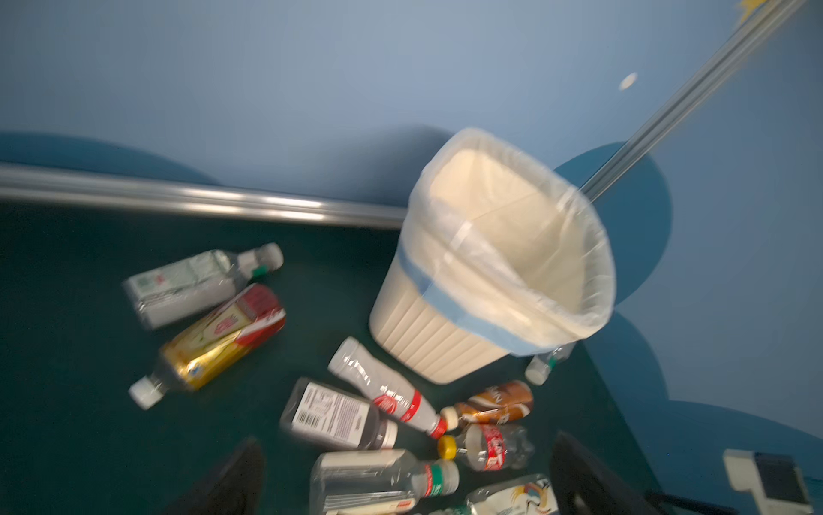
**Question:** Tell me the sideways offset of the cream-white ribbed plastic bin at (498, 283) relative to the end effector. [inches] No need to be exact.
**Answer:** 4 in to the right

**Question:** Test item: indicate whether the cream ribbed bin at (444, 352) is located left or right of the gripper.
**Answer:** right

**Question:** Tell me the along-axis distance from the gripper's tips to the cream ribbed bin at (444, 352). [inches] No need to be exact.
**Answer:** 11 in

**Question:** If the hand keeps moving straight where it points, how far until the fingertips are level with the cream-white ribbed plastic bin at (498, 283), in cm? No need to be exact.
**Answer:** 19 cm

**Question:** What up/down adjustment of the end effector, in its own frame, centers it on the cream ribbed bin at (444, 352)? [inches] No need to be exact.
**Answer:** 8 in down

